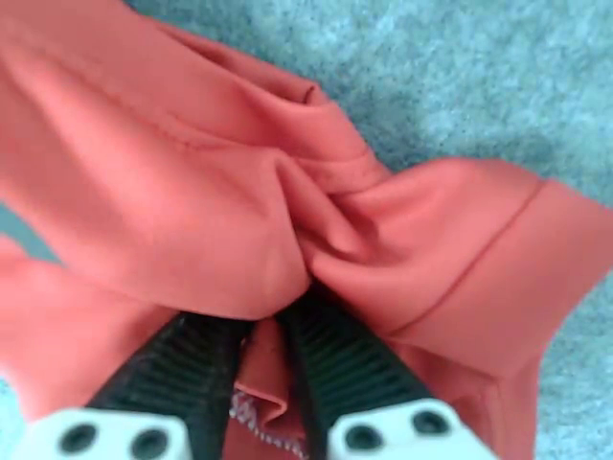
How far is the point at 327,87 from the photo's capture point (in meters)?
0.103

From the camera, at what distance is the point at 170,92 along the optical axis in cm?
9.5

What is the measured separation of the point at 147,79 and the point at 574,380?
5.86 inches

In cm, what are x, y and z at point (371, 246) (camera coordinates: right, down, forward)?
(1.6, 0.5, 10.1)

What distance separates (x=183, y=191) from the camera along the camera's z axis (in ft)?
0.290

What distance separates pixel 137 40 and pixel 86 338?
0.076 m

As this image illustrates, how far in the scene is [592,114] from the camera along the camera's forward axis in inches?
3.95

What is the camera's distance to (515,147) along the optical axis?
105 millimetres

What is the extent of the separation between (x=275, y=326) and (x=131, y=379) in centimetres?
3.9

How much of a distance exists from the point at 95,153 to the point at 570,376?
14.7 cm

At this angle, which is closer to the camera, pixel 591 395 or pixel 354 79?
pixel 354 79

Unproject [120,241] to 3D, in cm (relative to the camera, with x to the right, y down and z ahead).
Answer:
(-3.7, 0.4, 9.0)

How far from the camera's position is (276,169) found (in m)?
0.093

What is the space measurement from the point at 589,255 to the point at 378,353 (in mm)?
55

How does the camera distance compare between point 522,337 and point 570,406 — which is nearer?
point 522,337

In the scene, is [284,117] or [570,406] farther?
[570,406]

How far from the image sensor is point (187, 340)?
90mm

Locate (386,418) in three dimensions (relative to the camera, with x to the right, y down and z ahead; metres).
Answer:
(0.014, 0.032, 0.072)

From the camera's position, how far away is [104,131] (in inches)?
3.54

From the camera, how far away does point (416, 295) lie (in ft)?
0.328

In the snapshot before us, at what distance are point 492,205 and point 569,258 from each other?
2.4cm
